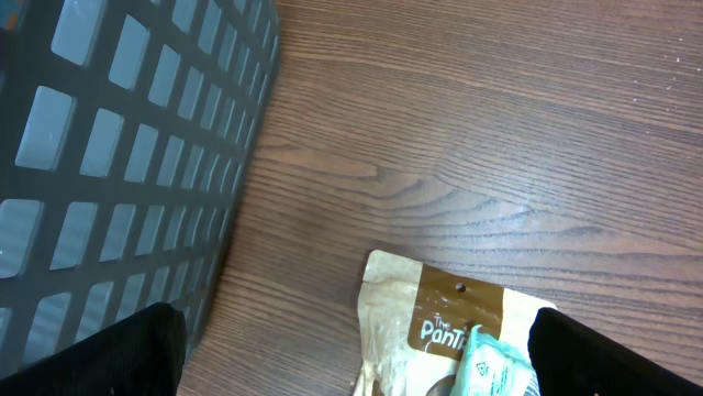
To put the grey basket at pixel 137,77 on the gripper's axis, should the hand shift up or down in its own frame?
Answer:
For pointing at the grey basket at pixel 137,77, the required vertical shift in the end effector's frame is up.
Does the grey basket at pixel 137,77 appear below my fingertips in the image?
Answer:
No.
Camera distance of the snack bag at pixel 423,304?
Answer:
276 mm.
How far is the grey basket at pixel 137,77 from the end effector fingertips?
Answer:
128 mm away.
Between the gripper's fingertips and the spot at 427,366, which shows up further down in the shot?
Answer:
In the shot, the spot at 427,366 appears further down.
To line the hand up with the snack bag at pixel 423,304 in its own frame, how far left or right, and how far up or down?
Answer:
In the tool frame, pointing the fingers straight at the snack bag at pixel 423,304 calls for a shift of 56 mm to the right and 122 mm down.
